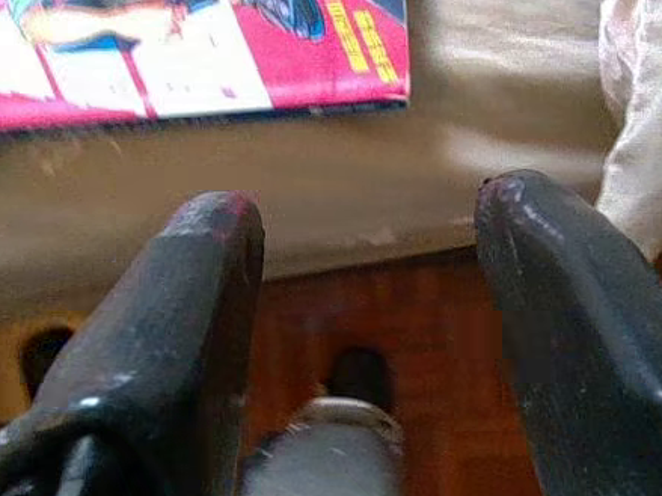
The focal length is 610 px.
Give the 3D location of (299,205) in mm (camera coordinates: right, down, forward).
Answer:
(-14, -18, 267)

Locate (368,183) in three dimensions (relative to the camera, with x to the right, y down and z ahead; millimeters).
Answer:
(16, -27, 260)

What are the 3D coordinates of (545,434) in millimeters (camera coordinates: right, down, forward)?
(27, 23, 73)

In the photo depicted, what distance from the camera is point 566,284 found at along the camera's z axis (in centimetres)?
6.6

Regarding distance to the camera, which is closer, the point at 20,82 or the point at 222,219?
the point at 222,219

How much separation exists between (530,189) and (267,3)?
0.591ft

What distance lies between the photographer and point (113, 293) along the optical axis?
6.7cm

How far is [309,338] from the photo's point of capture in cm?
70.5

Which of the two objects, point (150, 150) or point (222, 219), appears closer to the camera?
point (222, 219)

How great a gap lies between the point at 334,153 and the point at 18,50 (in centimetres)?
12.7

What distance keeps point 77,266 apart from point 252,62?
0.413 feet

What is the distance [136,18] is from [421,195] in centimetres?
13.3

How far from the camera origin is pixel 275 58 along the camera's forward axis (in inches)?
9.22

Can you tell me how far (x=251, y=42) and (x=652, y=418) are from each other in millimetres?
212

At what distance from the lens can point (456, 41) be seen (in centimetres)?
23.5

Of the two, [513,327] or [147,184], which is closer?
[513,327]

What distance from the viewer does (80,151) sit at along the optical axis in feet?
0.81

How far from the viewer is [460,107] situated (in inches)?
9.53

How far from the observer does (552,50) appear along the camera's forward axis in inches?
9.06

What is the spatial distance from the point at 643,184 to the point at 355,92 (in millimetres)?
111

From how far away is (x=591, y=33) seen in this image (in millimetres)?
223
